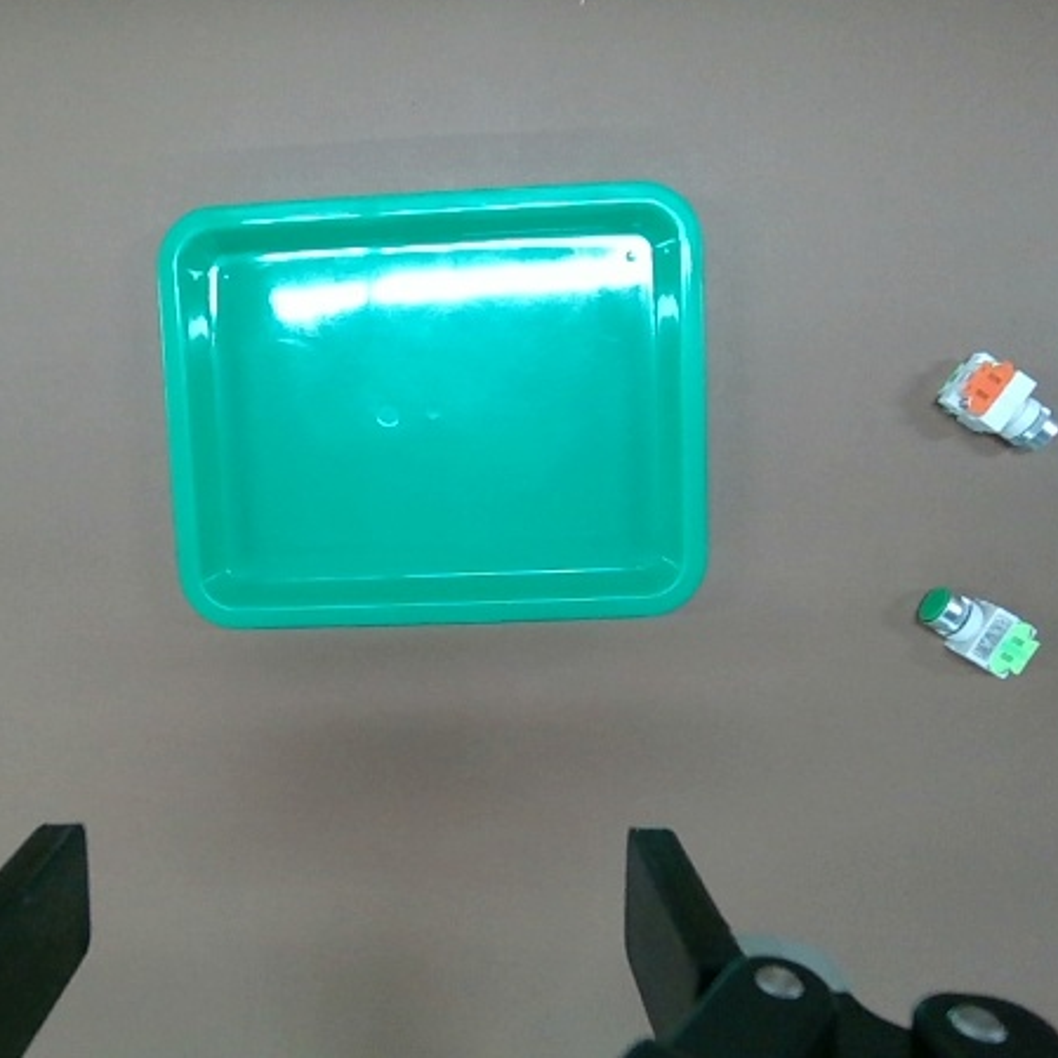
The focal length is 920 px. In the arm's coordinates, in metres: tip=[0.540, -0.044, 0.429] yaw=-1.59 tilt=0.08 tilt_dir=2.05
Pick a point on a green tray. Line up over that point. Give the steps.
Green tray: at (437, 420)
Going straight down, the gripper lands at: (450, 512)
Gap right in the image ≈ -0.008 m
Gap up in the image ≈ 0.060 m
Image right, in the arm's axes = (cos(yaw), sin(yaw)) = (cos(-1.59), sin(-1.59)) = (-0.019, -1.000)
Image up, in the arm's axes = (-sin(yaw), cos(yaw)) = (1.000, -0.019)
Move = gap right · image right + gap up · image up = -0.008 · (-0.019, -1.000) + 0.060 · (1.000, -0.019) = (0.060, 0.007) m
New position = tip + move = (0.540, -0.044) + (0.060, 0.007) = (0.600, -0.037) m
Distance to move = √(0.060² + 0.007²) = 0.060 m
Already lined up (within 0.02 m)? 0.060 ≥ 0.02, so no
